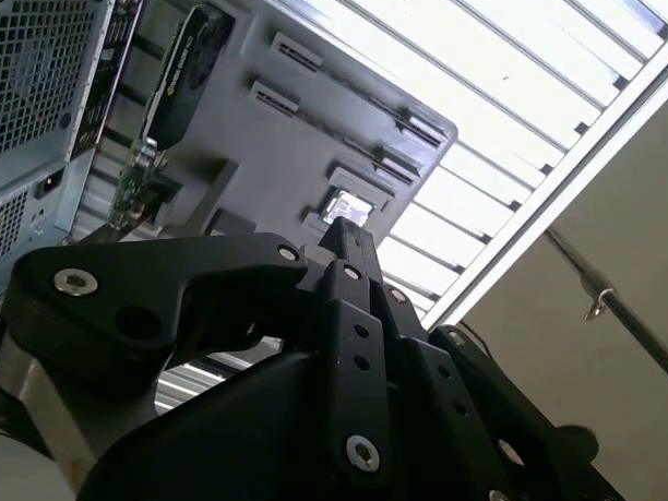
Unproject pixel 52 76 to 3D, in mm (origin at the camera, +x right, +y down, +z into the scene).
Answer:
(-155, -95, 235)

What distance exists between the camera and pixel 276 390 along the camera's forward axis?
7.6cm

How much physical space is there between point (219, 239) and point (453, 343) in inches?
2.52

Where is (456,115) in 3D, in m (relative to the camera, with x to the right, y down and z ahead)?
(0.098, -0.108, 0.343)

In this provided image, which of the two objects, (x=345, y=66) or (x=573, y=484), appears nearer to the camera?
(x=573, y=484)

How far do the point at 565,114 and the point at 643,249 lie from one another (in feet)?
3.881

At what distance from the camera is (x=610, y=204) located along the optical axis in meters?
1.187

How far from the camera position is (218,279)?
0.091 meters

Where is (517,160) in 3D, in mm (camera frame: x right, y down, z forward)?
(155, -75, 363)

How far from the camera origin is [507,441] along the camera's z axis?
92 millimetres

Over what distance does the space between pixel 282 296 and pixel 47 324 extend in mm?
53

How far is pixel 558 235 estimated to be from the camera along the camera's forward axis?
25.77 inches

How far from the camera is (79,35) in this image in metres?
0.240

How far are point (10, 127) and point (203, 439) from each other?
0.789ft

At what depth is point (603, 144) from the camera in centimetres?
35.4

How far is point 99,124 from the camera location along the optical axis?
329 mm

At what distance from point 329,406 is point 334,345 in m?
0.017

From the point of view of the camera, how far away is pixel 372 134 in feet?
1.123

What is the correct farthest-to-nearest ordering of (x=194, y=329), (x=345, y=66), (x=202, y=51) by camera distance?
(x=345, y=66)
(x=202, y=51)
(x=194, y=329)

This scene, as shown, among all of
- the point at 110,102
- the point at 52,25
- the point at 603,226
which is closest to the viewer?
the point at 52,25

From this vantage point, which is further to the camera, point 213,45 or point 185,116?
point 185,116

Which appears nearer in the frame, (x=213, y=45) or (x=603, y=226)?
(x=213, y=45)

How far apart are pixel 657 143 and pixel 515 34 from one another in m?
1.066
